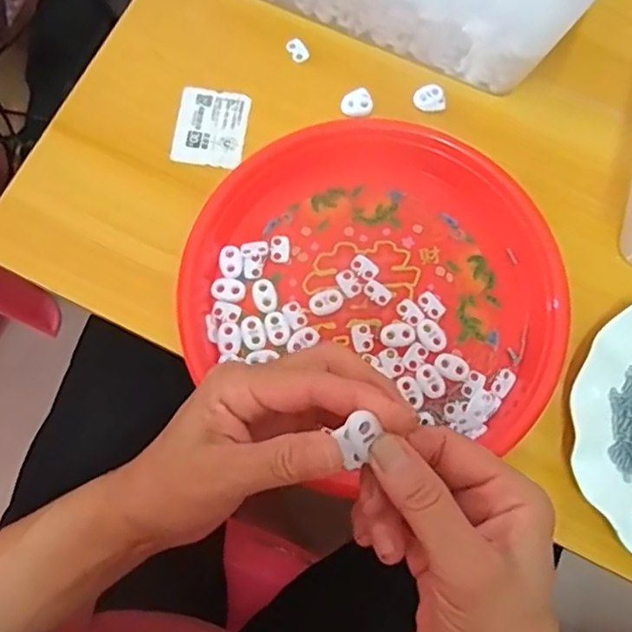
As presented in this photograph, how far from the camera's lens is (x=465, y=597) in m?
0.229

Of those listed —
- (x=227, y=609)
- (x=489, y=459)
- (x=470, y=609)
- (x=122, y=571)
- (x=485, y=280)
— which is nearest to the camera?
(x=470, y=609)

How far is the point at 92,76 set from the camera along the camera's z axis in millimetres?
452

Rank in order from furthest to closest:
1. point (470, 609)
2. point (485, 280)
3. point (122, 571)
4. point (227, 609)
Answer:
1. point (227, 609)
2. point (485, 280)
3. point (122, 571)
4. point (470, 609)

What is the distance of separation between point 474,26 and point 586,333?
0.702 feet

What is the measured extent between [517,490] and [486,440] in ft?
0.449

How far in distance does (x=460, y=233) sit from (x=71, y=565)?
0.312 m

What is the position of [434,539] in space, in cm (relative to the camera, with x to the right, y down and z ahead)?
(4.4, 8.4, 23.6)

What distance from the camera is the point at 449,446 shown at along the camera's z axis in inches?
10.59

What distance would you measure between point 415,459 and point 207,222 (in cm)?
22.4

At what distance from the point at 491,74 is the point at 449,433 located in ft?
0.956

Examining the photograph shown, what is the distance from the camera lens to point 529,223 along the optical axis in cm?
42.8

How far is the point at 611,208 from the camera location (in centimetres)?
44.7

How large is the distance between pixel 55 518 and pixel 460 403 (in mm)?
246

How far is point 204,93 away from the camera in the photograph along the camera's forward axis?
0.458 meters

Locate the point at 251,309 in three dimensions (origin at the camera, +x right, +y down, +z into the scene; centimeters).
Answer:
(-4.2, -0.4, 41.7)

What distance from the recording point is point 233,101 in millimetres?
457

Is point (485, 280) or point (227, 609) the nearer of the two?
point (485, 280)

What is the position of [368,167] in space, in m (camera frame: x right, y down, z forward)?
(0.036, -0.102, 0.442)

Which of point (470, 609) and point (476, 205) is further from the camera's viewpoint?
point (476, 205)

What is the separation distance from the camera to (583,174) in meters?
0.459

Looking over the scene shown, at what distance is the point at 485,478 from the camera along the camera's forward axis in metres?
0.261

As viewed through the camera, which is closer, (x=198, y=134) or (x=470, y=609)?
(x=470, y=609)
